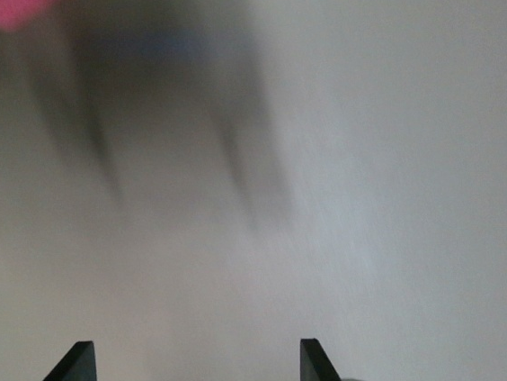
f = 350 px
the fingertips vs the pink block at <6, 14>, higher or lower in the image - lower
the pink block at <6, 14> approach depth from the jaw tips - 0.100 m
